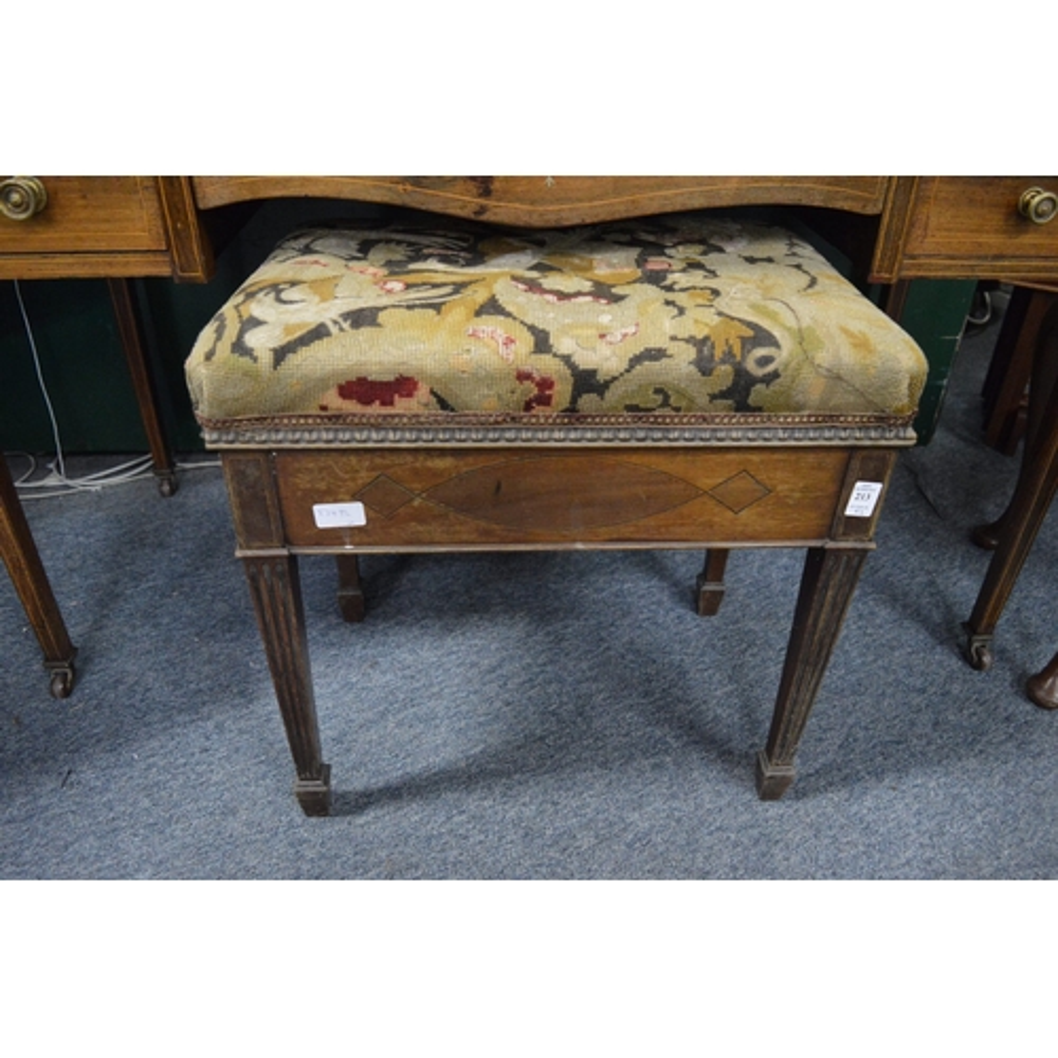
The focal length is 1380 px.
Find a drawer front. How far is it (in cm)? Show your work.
Pixel: (557, 195)
Edge pixels: (195, 189), (881, 195)
Apparent size = √((881 - 195)² + (195 - 189)²) = 686 px
Physical size ≈ 54.8 cm
Depth = focal length · physical size / apparent size = 1380 · 54.8 / 686 = 110.2 cm
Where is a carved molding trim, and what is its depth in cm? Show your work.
Pixel: (551, 428)
Edge pixels: (202, 428), (913, 434)
Apparent size = √((913 - 202)² + (434 - 428)²) = 711 px
Physical size ≈ 54.2 cm
Depth = focal length · physical size / apparent size = 1380 · 54.2 / 711 = 105.2 cm
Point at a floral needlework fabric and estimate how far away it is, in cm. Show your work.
Pixel: (555, 329)
Edge pixels: (206, 329), (898, 329)
Apparent size = 898 - 206 = 692 px
Physical size ≈ 52.3 cm
Depth = focal length · physical size / apparent size = 1380 · 52.3 / 692 = 104.3 cm
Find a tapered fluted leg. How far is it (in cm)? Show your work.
Pixel: (290, 669)
Edge pixels: (267, 555), (318, 813)
Apparent size = √((318 - 267)² + (813 - 555)²) = 263 px
Physical size ≈ 22.7 cm
Depth = focal length · physical size / apparent size = 1380 · 22.7 / 263 = 119.1 cm
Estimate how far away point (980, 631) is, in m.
1.52
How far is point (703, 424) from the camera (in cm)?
104.9
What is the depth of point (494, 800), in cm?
135.0
